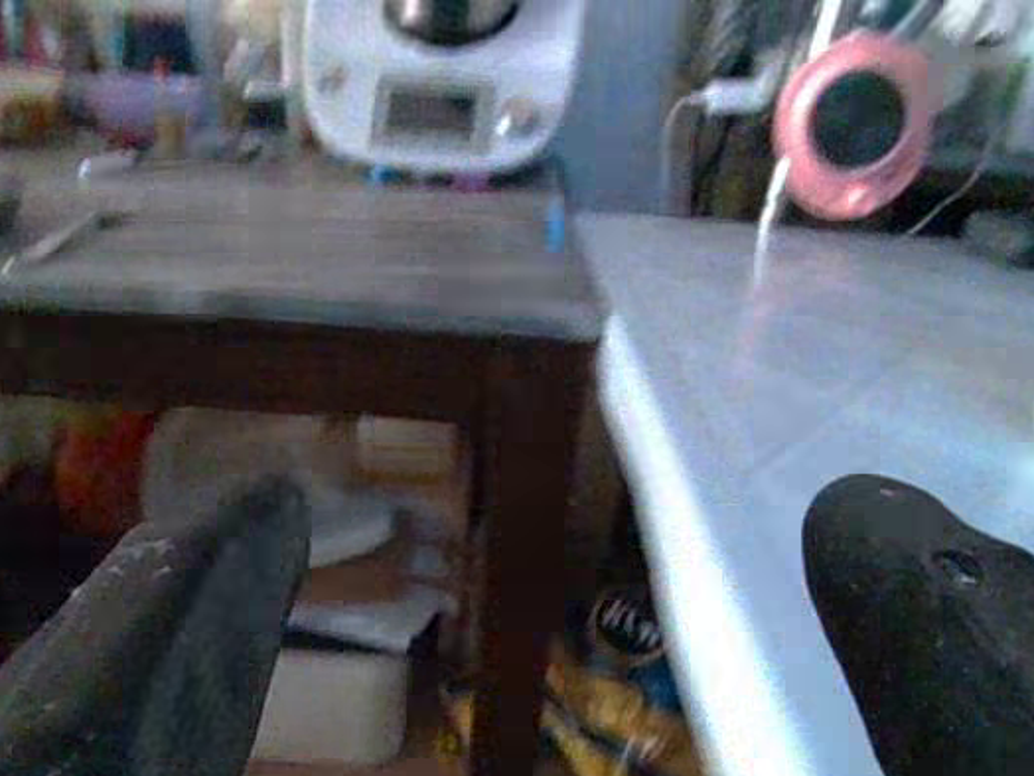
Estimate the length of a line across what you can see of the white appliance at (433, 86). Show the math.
Physical size ≈ 27.4 cm
Opposite edges: (304, 86), (571, 86)
Size in the image = 571 - 304 = 267 px
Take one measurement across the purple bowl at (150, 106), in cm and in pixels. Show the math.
Physical size ≈ 12.1 cm
Opposite edges: (87, 106), (202, 106)
Size in the image = 202 - 87 = 115 px
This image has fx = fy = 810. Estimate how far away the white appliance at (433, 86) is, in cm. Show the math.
Distance = focal length × physical size / size in the image = 810 × 27.4 / 267 = 83.1 cm
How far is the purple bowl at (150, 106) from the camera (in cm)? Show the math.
Distance = focal length × physical size / size in the image = 810 × 12.1 / 115 = 85.2 cm
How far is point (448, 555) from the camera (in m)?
1.004
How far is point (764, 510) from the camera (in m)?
0.299
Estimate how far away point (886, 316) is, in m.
0.517
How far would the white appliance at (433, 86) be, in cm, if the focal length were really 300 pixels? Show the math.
Distance = focal length × physical size / size in the image = 300 × 27.4 / 267 = 30.8 cm
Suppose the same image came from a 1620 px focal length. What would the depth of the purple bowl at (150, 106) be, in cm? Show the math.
Distance = focal length × physical size / size in the image = 1620 × 12.1 / 115 = 170.5 cm
